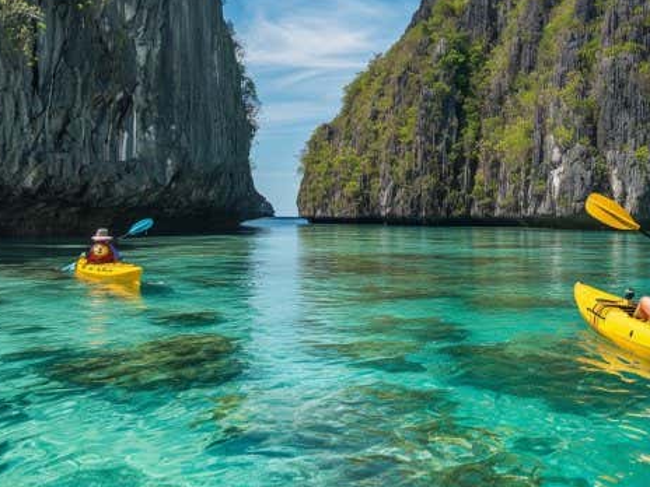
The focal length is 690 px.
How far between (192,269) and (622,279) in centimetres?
1156

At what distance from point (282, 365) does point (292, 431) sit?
2.34 m

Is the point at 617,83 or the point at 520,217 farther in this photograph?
the point at 520,217

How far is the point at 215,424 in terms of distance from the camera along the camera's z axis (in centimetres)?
590

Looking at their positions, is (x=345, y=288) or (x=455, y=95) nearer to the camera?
(x=345, y=288)

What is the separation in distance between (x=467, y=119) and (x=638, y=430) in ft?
231

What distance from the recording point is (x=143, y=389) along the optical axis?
22.8 ft

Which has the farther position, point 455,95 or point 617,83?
point 455,95

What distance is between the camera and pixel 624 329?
8.23 metres

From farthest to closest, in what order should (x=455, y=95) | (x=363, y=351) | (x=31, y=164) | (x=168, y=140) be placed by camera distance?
1. (x=455, y=95)
2. (x=168, y=140)
3. (x=31, y=164)
4. (x=363, y=351)

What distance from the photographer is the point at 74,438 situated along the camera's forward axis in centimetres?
557

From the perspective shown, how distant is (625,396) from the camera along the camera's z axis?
21.4ft

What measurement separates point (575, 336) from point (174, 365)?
17.4ft

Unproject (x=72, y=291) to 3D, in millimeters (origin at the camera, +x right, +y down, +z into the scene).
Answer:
(-4859, 858, 13863)

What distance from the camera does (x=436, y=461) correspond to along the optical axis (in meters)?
4.95

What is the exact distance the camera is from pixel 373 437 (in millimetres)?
5478

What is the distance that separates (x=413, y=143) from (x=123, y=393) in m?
71.2

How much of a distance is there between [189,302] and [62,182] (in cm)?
1904

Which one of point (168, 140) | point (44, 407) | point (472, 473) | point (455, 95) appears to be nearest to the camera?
point (472, 473)

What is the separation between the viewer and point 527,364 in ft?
26.0

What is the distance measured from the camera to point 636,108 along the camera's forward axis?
45.1 m

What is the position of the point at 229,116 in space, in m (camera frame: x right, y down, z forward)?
(-6.32, -8.73, 46.23)

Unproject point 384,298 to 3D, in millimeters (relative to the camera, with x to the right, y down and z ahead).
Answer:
(1236, 1038, 13898)
